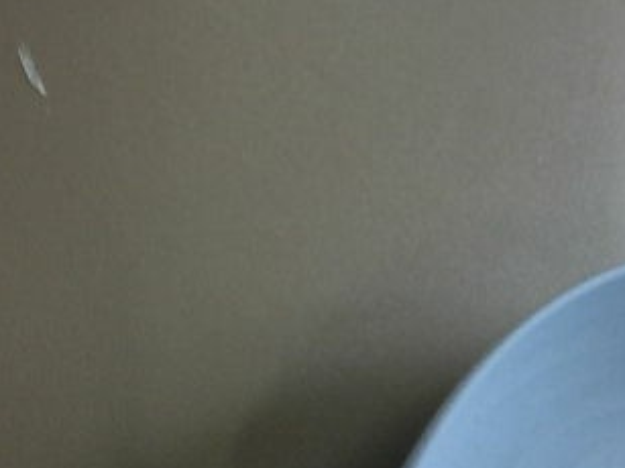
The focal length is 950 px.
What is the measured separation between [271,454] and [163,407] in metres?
0.026

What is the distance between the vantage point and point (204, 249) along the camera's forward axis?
0.640 feet

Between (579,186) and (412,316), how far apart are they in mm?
66

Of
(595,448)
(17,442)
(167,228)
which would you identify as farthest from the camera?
(595,448)

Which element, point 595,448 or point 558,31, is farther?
point 558,31

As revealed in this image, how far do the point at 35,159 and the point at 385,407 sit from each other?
9.1 centimetres

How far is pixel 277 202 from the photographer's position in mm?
206

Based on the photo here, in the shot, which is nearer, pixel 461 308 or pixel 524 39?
pixel 461 308

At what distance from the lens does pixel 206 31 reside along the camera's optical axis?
8.26 inches

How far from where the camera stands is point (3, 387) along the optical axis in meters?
0.173

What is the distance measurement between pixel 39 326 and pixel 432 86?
0.116 metres

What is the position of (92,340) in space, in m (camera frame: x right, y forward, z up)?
(-0.042, 0.179, -0.020)

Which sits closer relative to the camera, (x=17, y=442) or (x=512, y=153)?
(x=17, y=442)

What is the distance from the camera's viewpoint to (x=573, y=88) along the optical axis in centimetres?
26.0

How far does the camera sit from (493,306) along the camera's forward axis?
0.230 m

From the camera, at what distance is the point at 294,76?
8.52 inches

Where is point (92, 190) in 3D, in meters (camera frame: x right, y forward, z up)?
(-0.044, 0.187, 0.009)

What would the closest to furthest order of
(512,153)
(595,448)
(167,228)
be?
(167,228) → (595,448) → (512,153)

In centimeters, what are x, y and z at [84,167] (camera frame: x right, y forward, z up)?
(-4.6, 18.8, 1.3)

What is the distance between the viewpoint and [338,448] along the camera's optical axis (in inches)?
7.89

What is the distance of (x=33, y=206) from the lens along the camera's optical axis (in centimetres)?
18.1

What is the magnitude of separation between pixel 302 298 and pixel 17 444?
6.6cm

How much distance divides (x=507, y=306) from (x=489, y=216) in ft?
0.074
